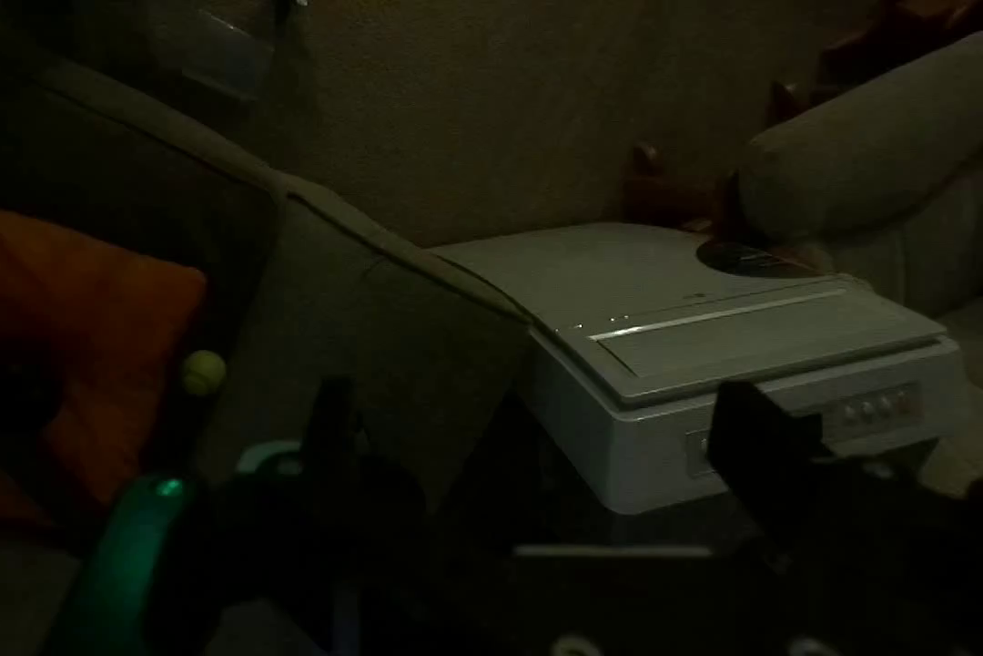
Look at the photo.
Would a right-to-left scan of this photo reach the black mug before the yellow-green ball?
No.

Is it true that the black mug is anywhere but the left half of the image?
No.

